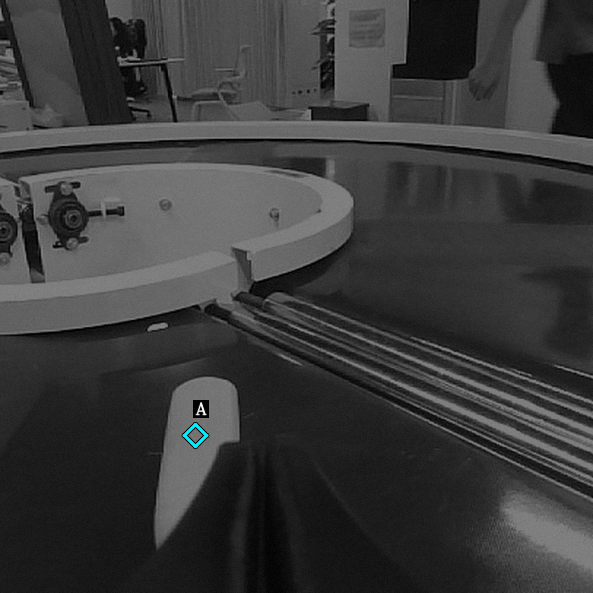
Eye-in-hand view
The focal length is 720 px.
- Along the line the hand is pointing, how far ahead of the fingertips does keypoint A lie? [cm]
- roughly 21.5 cm
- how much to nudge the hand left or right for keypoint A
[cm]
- left 3.0 cm
